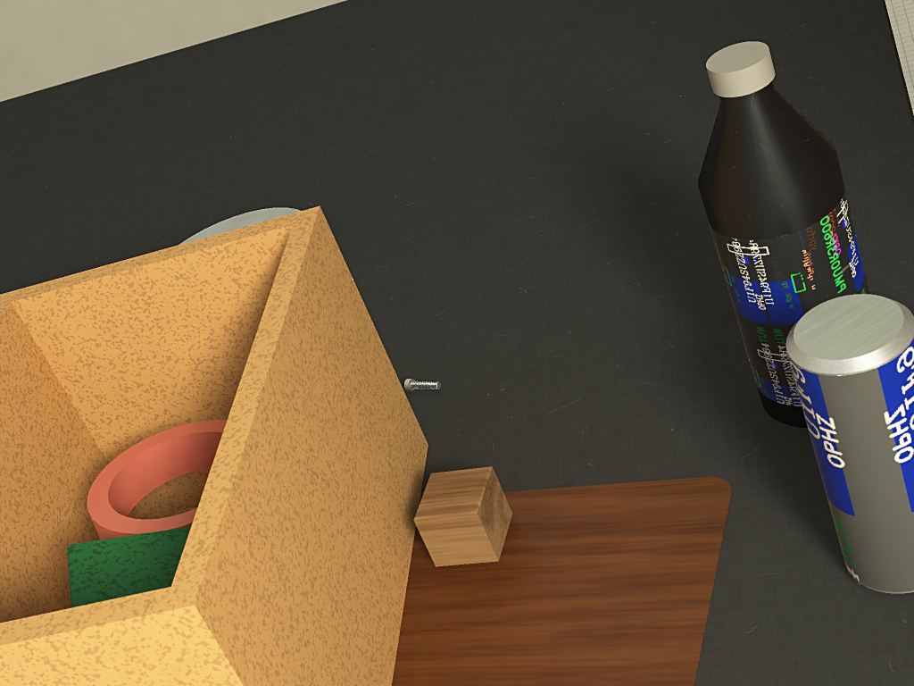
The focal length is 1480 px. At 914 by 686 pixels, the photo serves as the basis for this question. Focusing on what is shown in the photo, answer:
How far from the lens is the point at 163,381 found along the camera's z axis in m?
0.855

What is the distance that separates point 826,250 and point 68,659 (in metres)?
0.398

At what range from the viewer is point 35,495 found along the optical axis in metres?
0.809

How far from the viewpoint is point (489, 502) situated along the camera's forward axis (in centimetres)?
77.4

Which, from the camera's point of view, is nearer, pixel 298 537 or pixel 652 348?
pixel 298 537

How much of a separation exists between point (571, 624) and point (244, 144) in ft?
2.528

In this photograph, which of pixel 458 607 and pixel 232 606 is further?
pixel 458 607

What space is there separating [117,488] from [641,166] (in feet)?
1.550

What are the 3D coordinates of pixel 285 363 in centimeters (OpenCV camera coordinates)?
(-8.0, 1.0, 69.4)

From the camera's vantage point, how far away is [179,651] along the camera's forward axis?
0.565 m

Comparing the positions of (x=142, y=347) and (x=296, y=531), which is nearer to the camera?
(x=296, y=531)

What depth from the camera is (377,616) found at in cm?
73.2

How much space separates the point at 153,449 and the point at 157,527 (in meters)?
0.079

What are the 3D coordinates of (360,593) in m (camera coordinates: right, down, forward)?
(-0.047, 0.121, 0.717)

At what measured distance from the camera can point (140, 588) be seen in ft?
2.258

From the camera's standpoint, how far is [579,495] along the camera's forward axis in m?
0.798

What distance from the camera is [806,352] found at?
609 mm
